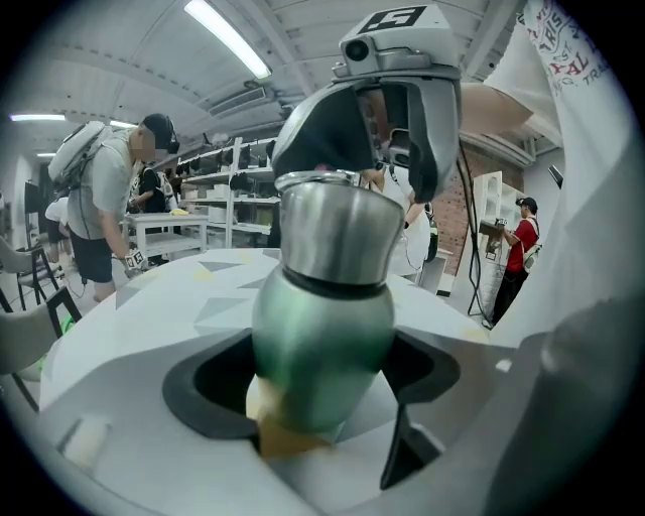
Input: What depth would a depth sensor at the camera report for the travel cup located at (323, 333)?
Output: 0.05 m
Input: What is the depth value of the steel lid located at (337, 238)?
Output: 0.05 m
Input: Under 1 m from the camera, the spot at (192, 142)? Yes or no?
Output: no
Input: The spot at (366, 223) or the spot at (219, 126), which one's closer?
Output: the spot at (366, 223)
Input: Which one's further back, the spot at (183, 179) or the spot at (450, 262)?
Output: the spot at (183, 179)
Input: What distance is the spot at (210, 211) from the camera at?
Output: 2.30 m
